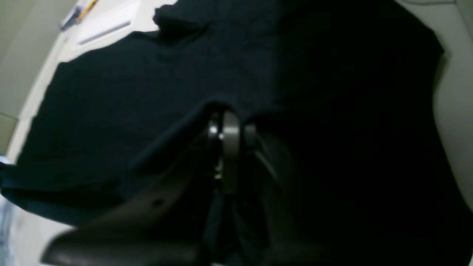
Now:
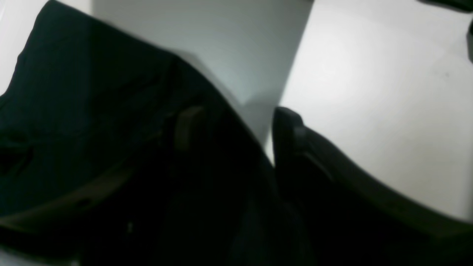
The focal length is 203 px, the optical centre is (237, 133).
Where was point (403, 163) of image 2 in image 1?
out of view
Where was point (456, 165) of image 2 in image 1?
out of view
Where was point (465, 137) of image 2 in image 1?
out of view
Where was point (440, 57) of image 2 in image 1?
out of view
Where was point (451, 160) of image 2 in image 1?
out of view
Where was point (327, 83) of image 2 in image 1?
out of view
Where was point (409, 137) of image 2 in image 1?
out of view
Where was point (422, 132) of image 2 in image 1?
out of view
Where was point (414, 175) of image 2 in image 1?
out of view
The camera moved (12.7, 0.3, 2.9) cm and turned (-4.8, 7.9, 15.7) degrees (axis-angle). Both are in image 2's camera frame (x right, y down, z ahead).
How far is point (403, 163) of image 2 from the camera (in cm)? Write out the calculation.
Same point in image 1: out of view, so can't triangulate
Depth: about 9.9 cm
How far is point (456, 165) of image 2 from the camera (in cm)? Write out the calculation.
Same point in image 1: out of view, so can't triangulate
Depth: about 9.2 cm
